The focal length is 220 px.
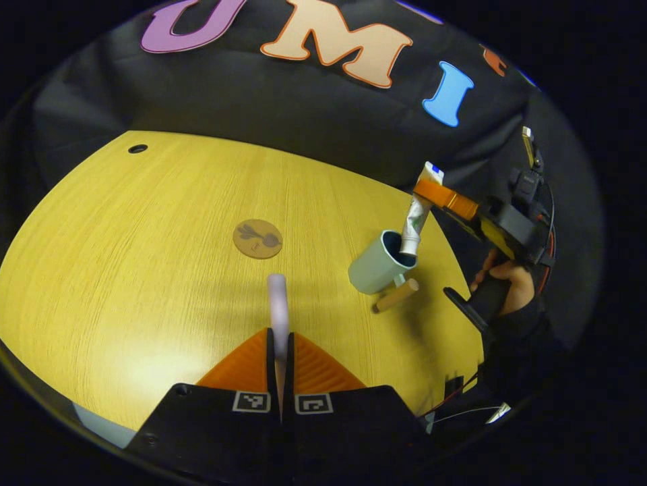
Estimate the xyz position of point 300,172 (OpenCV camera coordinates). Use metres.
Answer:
(-0.059, -0.224, 0.572)

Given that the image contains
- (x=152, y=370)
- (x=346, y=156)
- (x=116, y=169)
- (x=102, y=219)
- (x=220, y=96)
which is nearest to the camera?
(x=152, y=370)

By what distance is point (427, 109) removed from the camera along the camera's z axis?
1.569 feet

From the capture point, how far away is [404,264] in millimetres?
344

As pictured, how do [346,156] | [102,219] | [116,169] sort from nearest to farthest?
1. [102,219]
2. [116,169]
3. [346,156]

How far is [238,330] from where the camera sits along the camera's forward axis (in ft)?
0.79

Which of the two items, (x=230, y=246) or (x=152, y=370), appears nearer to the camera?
(x=152, y=370)

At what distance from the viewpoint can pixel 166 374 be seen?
154mm

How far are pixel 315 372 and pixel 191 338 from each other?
0.654ft

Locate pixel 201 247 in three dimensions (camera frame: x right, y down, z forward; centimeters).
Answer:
(-18.5, 0.7, 29.2)

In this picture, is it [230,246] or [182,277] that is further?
[230,246]

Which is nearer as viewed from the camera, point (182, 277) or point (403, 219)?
point (182, 277)

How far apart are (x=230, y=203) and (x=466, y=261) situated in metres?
0.92

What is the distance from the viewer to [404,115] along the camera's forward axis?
1.662ft

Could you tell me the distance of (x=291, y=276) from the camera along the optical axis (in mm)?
338

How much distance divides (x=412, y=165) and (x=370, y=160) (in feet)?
0.55

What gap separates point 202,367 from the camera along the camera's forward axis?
185 millimetres

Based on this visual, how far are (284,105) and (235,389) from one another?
0.62m

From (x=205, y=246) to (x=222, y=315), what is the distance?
0.414 feet

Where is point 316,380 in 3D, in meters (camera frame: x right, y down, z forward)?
(0.000, 0.075, 0.085)

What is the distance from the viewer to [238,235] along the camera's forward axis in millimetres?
337

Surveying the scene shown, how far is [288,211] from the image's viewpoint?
44.0 centimetres

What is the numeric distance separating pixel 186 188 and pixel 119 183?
158 millimetres
